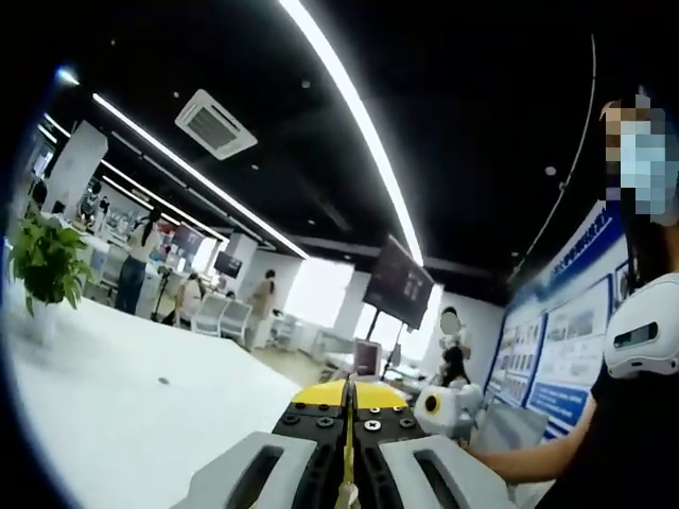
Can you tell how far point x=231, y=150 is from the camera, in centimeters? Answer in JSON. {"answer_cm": 199.2}
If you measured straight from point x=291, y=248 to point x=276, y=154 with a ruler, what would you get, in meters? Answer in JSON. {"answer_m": 3.484}
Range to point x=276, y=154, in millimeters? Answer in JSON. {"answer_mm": 2292}
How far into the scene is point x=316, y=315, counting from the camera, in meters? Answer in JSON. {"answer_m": 5.511}
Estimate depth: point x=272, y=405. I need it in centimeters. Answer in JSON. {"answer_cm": 69.1}
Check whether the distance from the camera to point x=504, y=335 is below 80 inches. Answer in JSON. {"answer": false}
